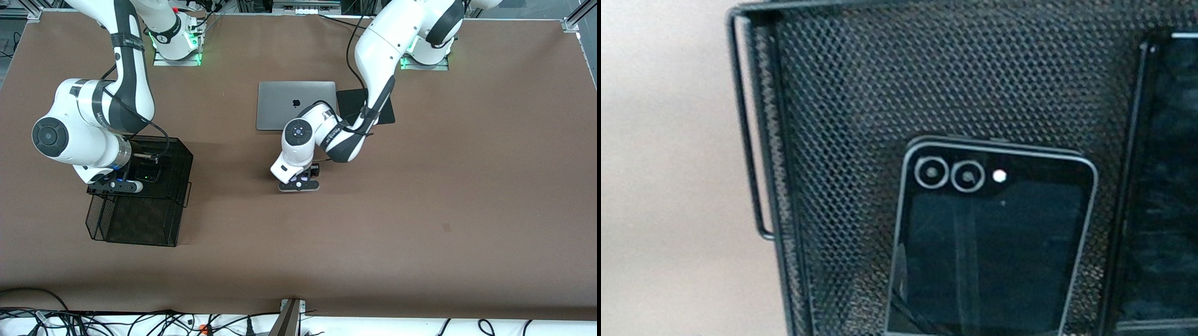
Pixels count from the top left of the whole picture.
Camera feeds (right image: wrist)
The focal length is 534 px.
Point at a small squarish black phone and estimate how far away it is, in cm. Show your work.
Location: (989, 241)
Endpoints: (896, 233), (1080, 253)
Size in the image = √((1080 − 896)² + (253 − 233)²) = 185 px
Physical size ≈ 7.4 cm
Distance from the camera = focal length × physical size / size in the image = 534 × 7.4 / 185 = 21.4 cm
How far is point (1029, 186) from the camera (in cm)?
20.4
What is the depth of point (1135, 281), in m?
0.210
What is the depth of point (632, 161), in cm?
34.6
